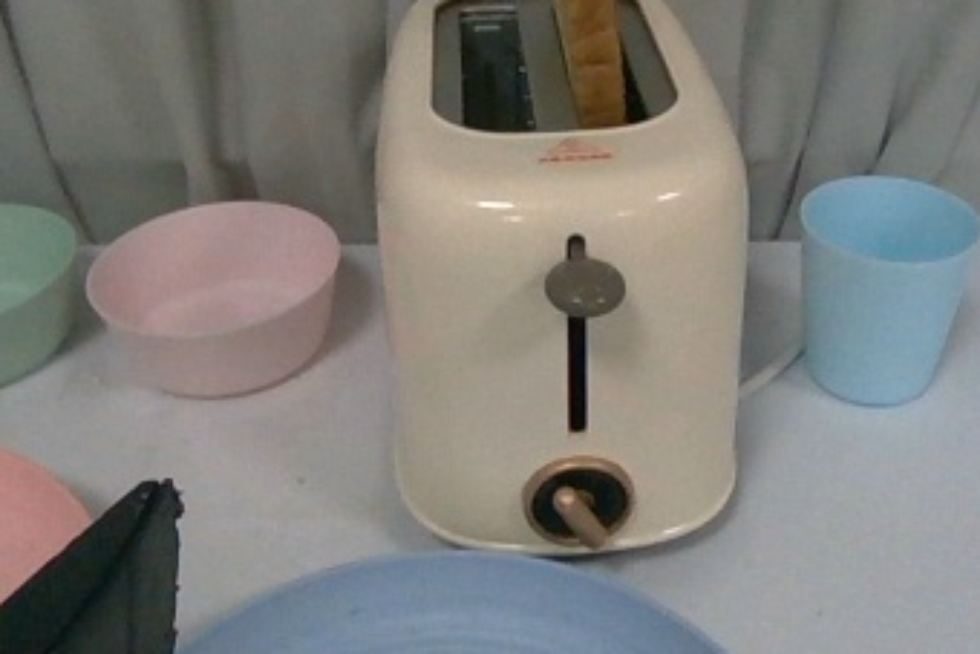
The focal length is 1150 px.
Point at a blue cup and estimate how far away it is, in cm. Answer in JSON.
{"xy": [889, 318], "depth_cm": 48.5}
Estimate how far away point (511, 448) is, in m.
0.396
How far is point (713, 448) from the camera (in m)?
0.419
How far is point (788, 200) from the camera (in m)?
0.622
